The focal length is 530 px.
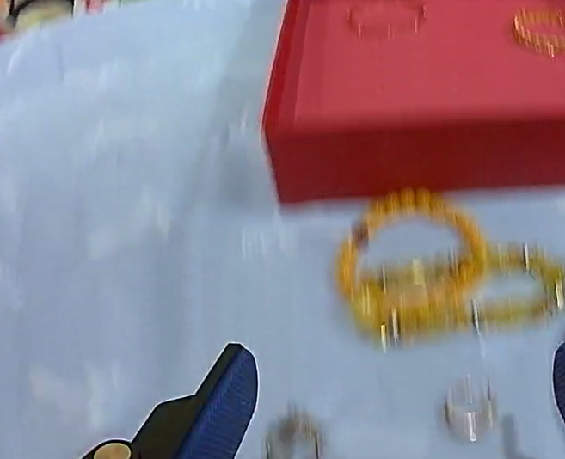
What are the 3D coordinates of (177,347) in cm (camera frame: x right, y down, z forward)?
(-4.4, 4.8, 21.1)

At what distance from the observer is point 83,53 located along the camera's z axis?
391mm

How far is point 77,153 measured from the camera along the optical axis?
31.6cm

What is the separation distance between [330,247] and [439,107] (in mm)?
116

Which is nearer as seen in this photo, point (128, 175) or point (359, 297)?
point (359, 297)

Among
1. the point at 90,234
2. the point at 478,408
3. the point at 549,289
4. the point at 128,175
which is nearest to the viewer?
the point at 478,408

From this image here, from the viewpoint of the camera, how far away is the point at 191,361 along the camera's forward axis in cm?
20.5

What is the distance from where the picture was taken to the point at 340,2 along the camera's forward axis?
1.301 feet

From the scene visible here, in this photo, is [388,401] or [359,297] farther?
[359,297]

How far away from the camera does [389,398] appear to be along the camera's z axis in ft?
0.589

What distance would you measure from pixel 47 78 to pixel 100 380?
280mm

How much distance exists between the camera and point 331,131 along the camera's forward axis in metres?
0.211

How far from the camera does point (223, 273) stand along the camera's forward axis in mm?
232

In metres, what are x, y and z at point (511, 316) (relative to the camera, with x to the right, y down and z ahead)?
(0.087, 0.035, 0.189)

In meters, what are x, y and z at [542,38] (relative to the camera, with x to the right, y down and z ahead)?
(0.180, -0.137, 0.325)

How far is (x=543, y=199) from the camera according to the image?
0.743ft

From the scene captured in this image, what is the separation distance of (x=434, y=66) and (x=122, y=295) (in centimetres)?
23.0

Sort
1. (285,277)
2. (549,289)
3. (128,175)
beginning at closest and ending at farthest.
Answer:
1. (549,289)
2. (285,277)
3. (128,175)

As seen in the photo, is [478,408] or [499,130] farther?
[499,130]

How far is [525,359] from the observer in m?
0.177

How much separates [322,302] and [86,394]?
0.350ft

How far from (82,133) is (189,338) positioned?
0.184 meters

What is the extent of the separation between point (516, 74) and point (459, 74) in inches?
1.47
